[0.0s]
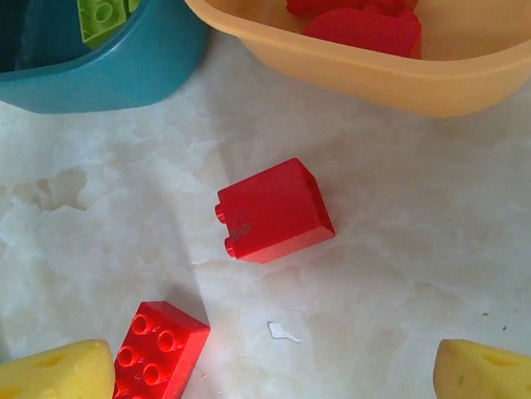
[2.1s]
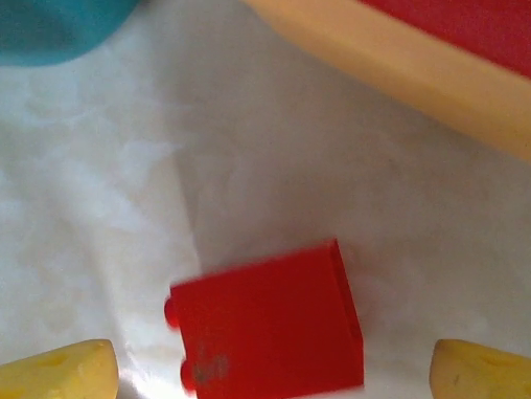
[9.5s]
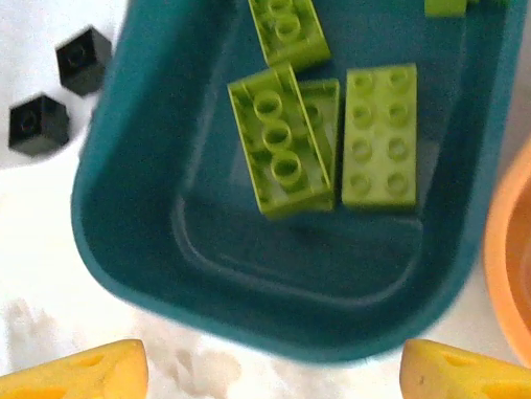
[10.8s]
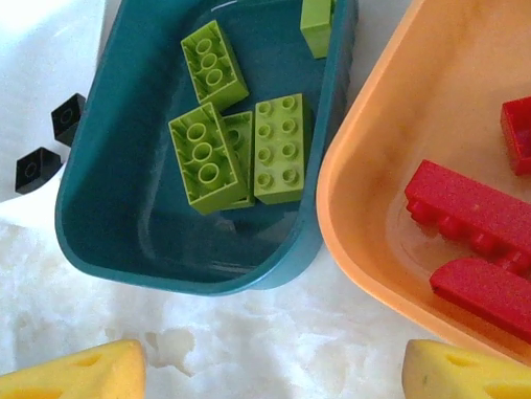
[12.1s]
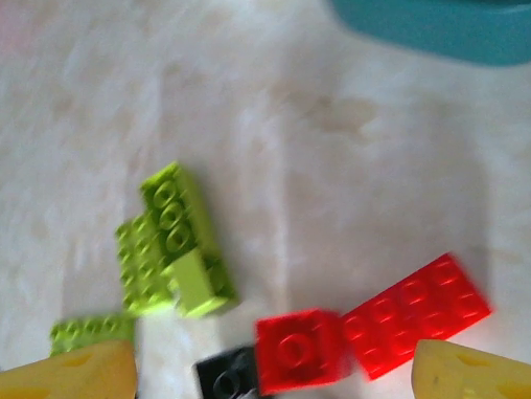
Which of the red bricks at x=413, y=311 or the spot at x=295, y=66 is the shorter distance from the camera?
the red bricks at x=413, y=311
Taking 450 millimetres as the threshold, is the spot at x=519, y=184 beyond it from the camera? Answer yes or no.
no
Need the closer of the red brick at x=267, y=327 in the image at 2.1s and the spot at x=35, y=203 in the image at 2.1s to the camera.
the red brick at x=267, y=327 in the image at 2.1s
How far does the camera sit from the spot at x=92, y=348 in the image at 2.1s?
84 millimetres
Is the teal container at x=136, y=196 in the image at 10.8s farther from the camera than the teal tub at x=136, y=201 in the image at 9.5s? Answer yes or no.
yes
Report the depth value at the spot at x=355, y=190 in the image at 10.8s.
204 millimetres
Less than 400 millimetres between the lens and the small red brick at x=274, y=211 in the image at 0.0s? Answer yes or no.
yes
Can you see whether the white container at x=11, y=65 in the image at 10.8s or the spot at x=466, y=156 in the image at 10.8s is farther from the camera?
the white container at x=11, y=65 in the image at 10.8s
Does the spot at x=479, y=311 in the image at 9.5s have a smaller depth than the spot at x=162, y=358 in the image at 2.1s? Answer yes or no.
no
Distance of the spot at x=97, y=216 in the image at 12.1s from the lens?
309 millimetres
